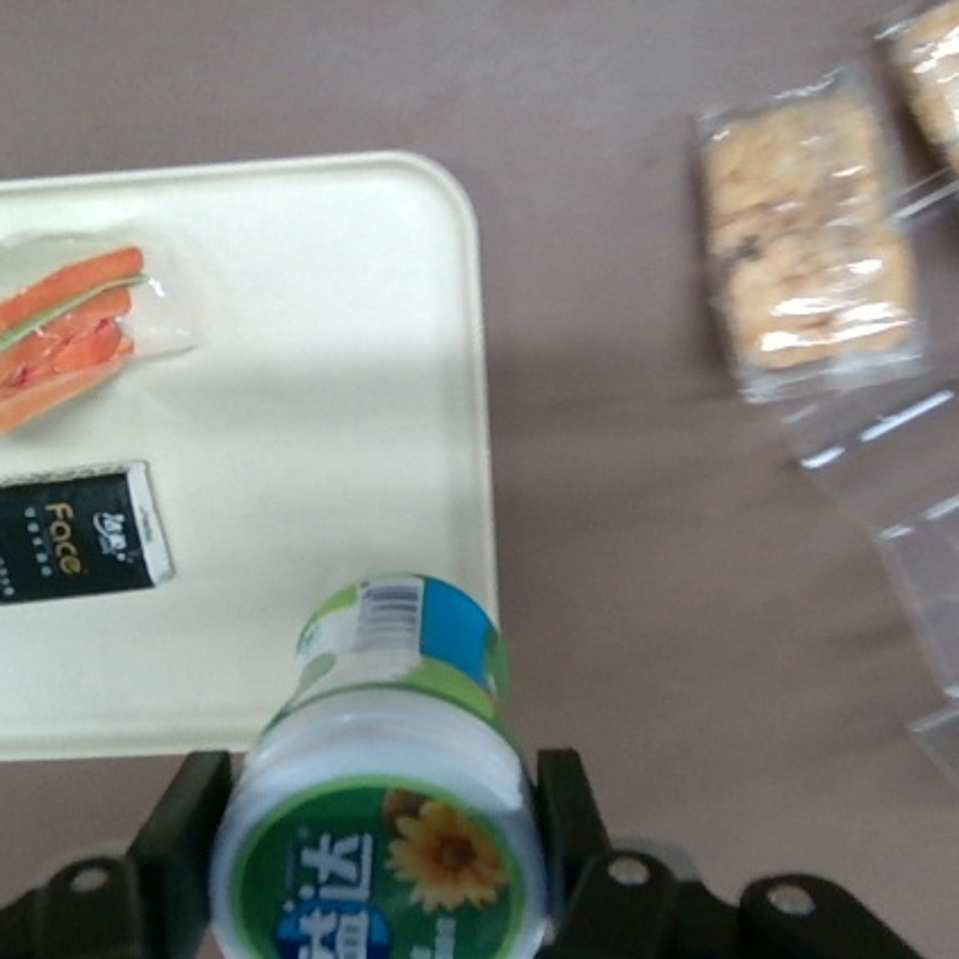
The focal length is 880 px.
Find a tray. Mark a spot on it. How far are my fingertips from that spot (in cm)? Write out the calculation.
Where the fingertips would meet: pixel (389, 783), depth ≈ 15.5 cm
Tray: pixel (315, 445), depth ≈ 38.9 cm
Forward = object depth − fingertip depth = 38.9 − 15.5 = 23.4 cm
Right of the fingertips ≈ -4.8 cm
Down from the fingertips ≈ -7.0 cm
Straight-line distance = √(forward² + right² + down²) = √(23.4² + (-4.8)² + (-7.0)²) = 24.9 cm
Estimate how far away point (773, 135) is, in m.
0.326
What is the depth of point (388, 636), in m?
0.174
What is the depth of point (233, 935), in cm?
13.4
